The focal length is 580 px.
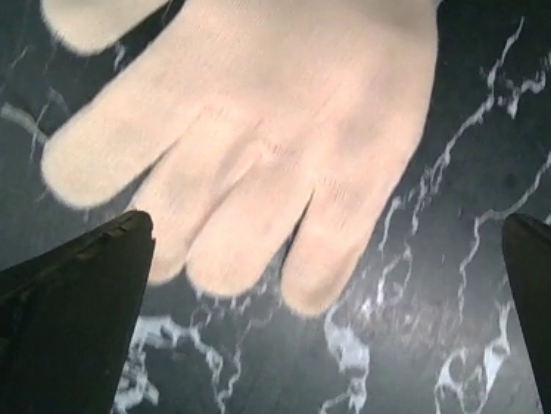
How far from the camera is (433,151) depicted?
0.690 feet

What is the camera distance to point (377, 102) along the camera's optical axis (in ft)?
0.64

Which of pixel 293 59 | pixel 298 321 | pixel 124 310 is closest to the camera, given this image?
pixel 124 310

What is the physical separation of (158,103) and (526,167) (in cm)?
13.8

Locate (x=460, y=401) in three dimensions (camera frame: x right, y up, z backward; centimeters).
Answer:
(8.0, -8.4, -25.2)

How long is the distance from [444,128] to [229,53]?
8.2 cm

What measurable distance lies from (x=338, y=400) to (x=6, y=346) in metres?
0.19

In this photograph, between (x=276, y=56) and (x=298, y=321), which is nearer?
(x=276, y=56)

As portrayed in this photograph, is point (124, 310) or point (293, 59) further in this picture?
point (293, 59)

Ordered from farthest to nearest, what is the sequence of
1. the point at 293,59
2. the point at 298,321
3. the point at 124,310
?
the point at 298,321
the point at 293,59
the point at 124,310

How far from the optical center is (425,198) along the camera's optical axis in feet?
0.71

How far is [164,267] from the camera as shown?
23.2cm

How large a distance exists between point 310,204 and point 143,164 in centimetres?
6.3

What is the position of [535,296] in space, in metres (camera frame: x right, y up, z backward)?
(0.057, -0.020, -0.124)

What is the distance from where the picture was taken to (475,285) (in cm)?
23.0

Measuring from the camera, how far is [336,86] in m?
0.20

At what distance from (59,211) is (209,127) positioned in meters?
0.07

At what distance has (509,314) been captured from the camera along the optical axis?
0.766 feet

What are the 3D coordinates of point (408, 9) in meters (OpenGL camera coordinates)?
(0.043, 0.064, -0.180)

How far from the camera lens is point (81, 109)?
0.22 metres

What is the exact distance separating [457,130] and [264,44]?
7.7 centimetres

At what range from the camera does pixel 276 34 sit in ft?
0.64
